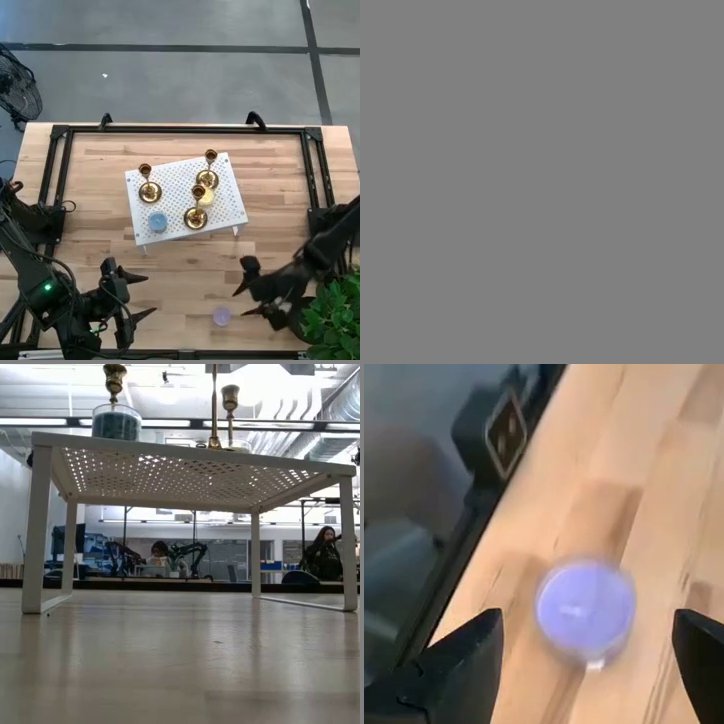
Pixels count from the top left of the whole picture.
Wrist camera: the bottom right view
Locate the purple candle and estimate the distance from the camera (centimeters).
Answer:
[583,607], 20.1 centimeters

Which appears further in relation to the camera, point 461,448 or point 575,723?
point 461,448

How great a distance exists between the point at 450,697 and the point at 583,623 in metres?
0.136

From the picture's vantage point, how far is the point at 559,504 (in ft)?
0.909

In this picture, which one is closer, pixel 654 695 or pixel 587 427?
pixel 654 695

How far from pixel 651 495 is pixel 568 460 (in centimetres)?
6.8

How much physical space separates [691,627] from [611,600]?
0.362 feet

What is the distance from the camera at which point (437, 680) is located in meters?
0.065

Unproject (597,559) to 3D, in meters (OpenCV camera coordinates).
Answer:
(0.034, 0.010, 0.251)

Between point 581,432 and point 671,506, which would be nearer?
point 671,506

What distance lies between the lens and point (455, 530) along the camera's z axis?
0.280m

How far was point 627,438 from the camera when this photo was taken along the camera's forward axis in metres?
0.296

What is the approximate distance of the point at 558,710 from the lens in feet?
0.692

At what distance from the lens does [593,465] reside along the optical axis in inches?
11.39

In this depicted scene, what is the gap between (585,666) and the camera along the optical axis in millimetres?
220

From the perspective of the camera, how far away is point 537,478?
0.291m

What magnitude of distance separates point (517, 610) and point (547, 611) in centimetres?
4.6

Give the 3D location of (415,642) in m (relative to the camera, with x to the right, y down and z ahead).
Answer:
(-0.079, 0.061, 0.244)
